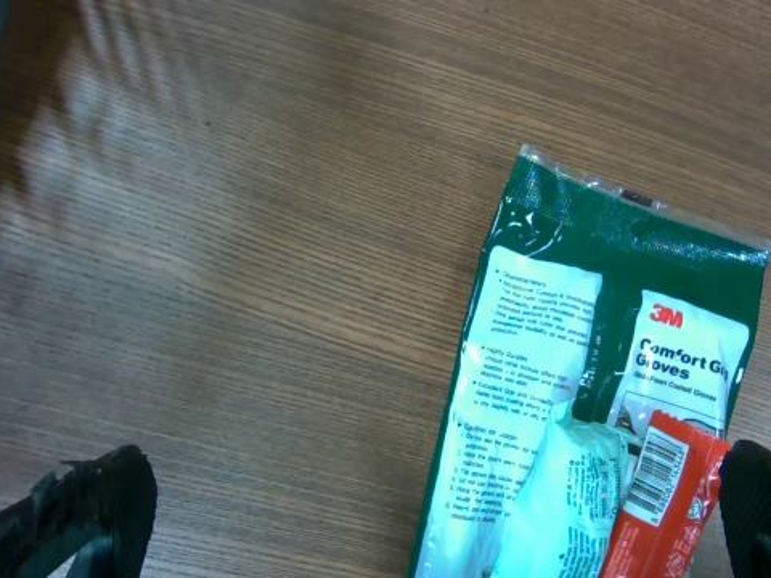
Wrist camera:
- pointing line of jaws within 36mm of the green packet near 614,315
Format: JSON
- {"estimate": false}
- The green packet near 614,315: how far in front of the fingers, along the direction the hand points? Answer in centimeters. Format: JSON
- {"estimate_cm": 13.2}
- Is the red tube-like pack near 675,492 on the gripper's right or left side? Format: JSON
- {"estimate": "right"}
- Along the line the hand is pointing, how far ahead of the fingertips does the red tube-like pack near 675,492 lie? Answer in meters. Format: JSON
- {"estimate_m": 0.066}
